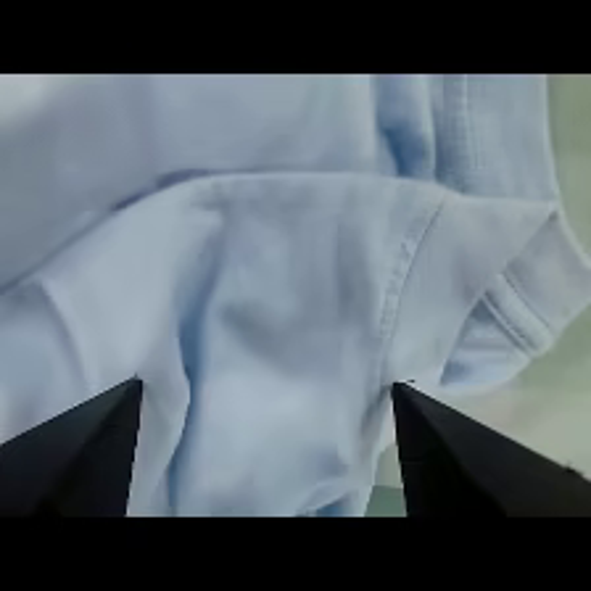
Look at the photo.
Operator: Give the depth of the spot at pixel (375, 122) relative to the camera. Tell me briefly.
Robot: It's 0.192 m away.
Operator: Give the depth of the spot at pixel (280, 98) relative to the camera. Tell me briefly.
Robot: It's 0.189 m away.
Operator: Give the depth of the spot at pixel (236, 154) relative to the camera. Tell me briefly.
Robot: It's 0.188 m away.
Operator: Give the depth of the spot at pixel (215, 156) relative to the camera. Tell me briefly.
Robot: It's 0.188 m away.
Operator: Give the depth of the spot at pixel (589, 159) relative to the camera. Tell me briefly.
Robot: It's 0.207 m away.
Operator: Give the depth of the spot at pixel (35, 207) relative to the camera. Tell me briefly.
Robot: It's 0.185 m away.
